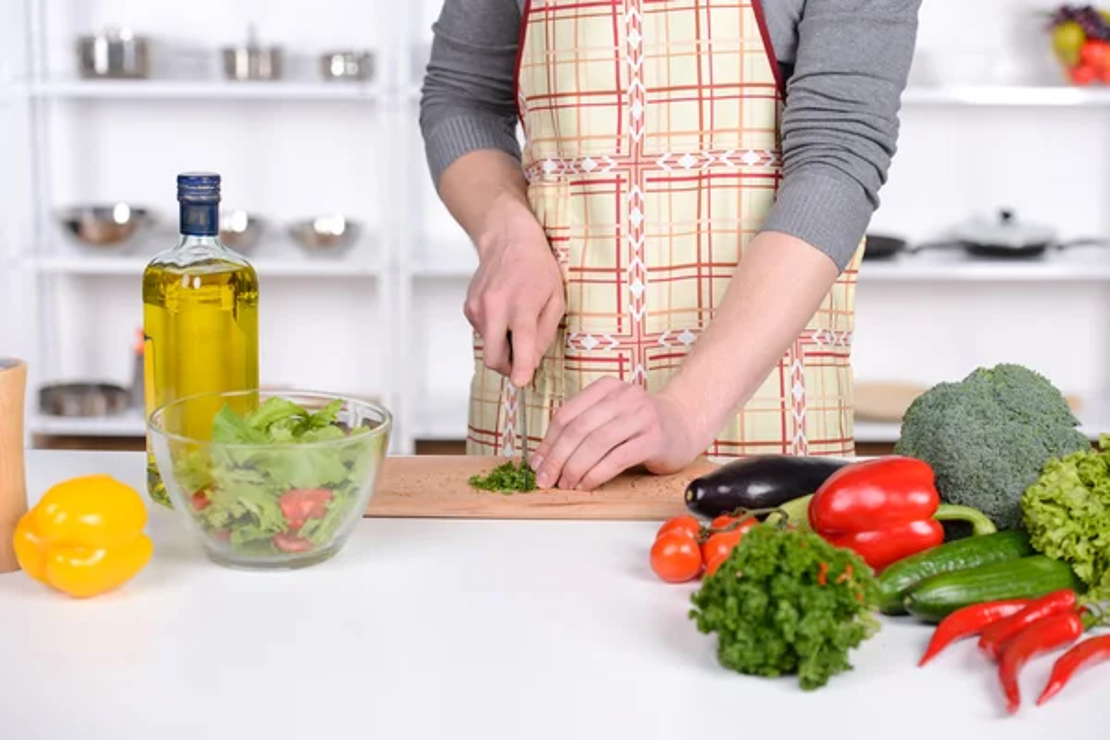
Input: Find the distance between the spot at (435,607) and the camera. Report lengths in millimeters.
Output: It's roughly 1603mm from the lens.
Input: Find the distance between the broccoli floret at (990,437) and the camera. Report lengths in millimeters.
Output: It's roughly 1737mm from the lens.
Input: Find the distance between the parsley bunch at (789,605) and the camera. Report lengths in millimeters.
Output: It's roughly 1445mm from the lens.
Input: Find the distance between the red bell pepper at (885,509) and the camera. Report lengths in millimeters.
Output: It's roughly 1657mm from the lens.
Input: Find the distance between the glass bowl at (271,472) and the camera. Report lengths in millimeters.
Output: It's roughly 1620mm from the lens.
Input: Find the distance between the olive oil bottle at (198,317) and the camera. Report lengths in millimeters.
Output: It's roughly 1785mm from the lens.
